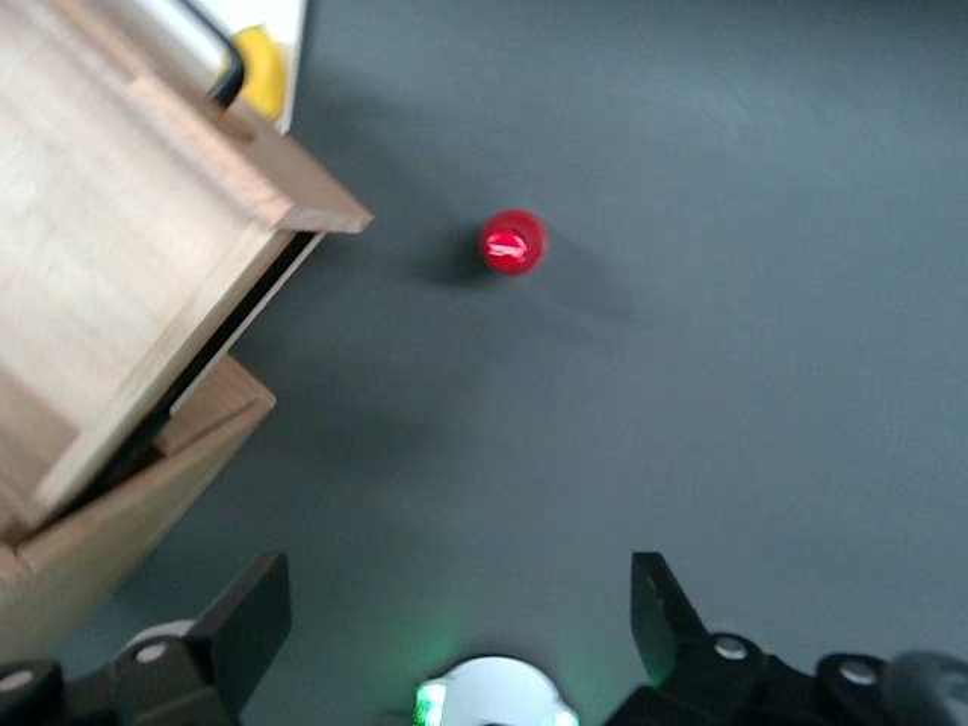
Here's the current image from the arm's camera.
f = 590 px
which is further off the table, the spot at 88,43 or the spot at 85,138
the spot at 88,43
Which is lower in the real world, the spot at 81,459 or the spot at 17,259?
the spot at 17,259
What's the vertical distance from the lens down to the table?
23.0 in
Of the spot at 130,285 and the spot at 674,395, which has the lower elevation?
the spot at 674,395
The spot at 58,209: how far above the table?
9.9 in
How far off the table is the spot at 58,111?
10.0 in
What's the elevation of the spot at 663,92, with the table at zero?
0.0 in
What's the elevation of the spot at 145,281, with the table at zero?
9.9 in
